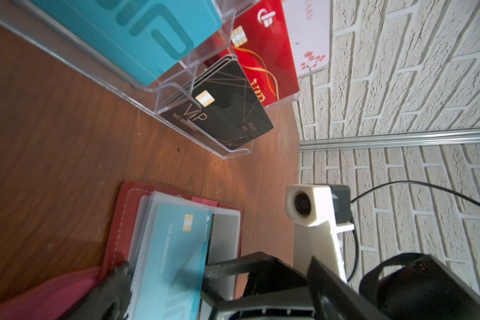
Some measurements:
Q1. If the camera may only move in a straight line, which of the teal VIP card at pixel [143, 34] or the white VIP card at pixel [307, 14] is the shorter trip to bump?
A1. The teal VIP card

Q2. Is the white VIP card at pixel [307, 14]'s pixel column index in the image higher than the teal VIP card at pixel [143, 34]'s?
A2. Yes

Q3. If the teal VIP card at pixel [143, 34]'s image x-coordinate (increasing rightward) were mistakenly reported using the white VIP card at pixel [307, 14]'s, would the value be too small or too large?
A3. Too large

Q4. For which would a laser rangefinder at the camera measure a shorter light flight time: the teal VIP card at pixel [143, 34] or the white VIP card at pixel [307, 14]?
A4. The teal VIP card

